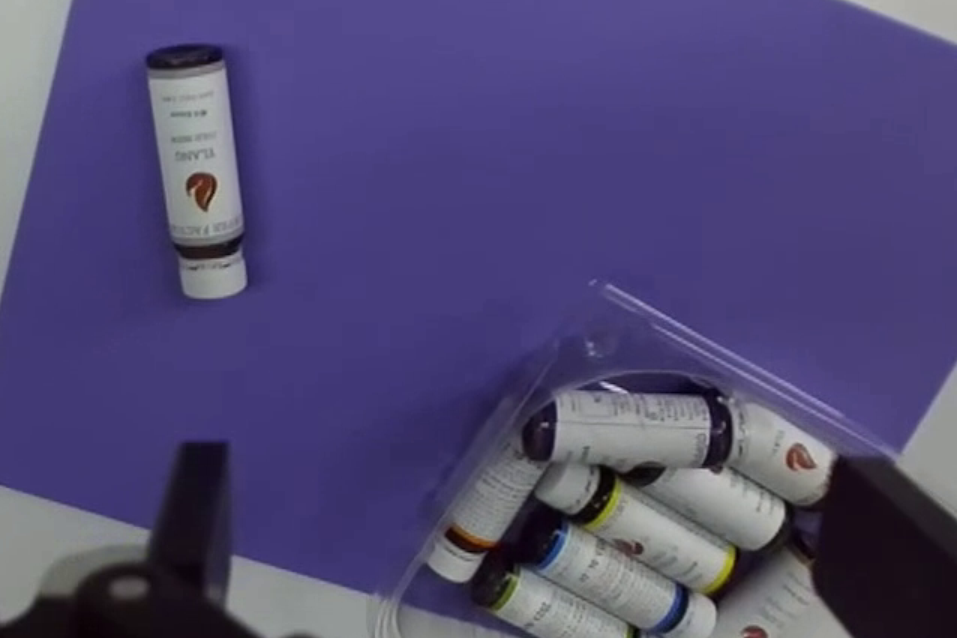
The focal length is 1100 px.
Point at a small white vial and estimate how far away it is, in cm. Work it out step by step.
Location: (188, 83)
Edges: (182, 45), (218, 297)
Apparent size = √((218 − 182)² + (297 − 45)²) = 255 px
True size ≈ 8.1 cm
Depth = focal length × true size ÷ apparent size = 1100 × 8.1 ÷ 255 = 34.9 cm
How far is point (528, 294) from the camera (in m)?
0.381
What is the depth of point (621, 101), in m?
0.352
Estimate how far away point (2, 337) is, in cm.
38.9
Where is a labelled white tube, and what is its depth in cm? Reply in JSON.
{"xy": [774, 593], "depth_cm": 40.3}
